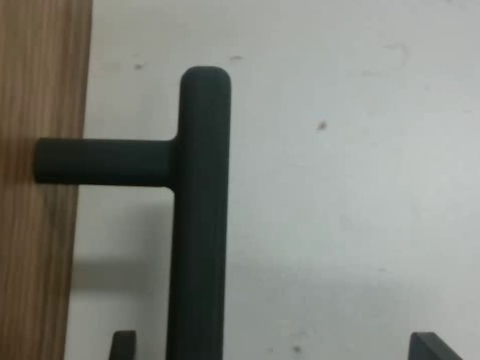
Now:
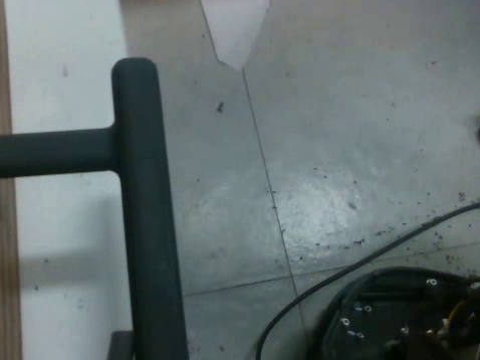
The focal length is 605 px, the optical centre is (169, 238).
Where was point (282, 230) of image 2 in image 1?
out of view
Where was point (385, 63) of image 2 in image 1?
out of view
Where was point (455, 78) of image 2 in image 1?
out of view
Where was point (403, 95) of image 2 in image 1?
out of view
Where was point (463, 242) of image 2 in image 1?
out of view
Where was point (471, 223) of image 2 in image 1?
out of view
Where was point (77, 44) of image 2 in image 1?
out of view
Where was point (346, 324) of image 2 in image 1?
out of view
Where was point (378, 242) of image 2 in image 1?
out of view
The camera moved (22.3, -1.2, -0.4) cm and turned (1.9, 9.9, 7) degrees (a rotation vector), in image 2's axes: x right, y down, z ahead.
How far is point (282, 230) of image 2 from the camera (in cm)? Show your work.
Match in image 1: out of view, so can't triangulate
Estimated depth ≈ 81.4 cm
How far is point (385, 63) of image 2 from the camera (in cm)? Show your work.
Match in image 1: out of view, so can't triangulate
Estimated depth ≈ 88.4 cm
